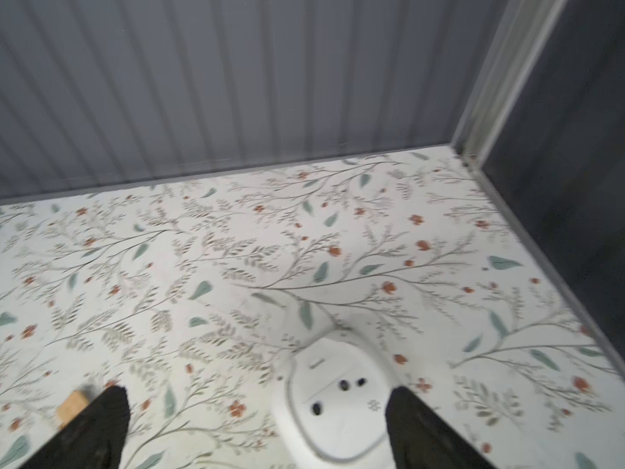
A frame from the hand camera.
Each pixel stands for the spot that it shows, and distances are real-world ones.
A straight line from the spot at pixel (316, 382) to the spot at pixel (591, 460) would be 212 millimetres long.
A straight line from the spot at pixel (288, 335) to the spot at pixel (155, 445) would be 156 millimetres long.
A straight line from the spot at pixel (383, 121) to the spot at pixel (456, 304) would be 286 millimetres long.
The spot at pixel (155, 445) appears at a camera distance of 242 millimetres.
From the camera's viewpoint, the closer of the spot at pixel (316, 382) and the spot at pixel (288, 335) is the spot at pixel (316, 382).
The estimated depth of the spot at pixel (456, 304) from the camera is 340 millimetres.
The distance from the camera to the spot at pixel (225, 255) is 371 millimetres.
